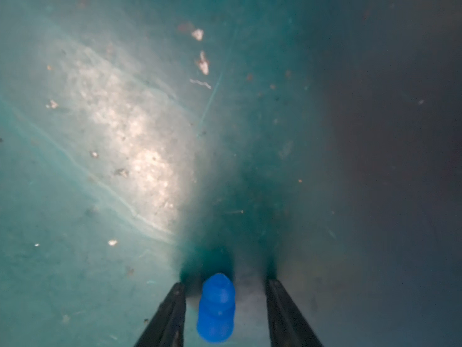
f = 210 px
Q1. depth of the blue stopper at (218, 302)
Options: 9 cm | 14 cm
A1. 9 cm

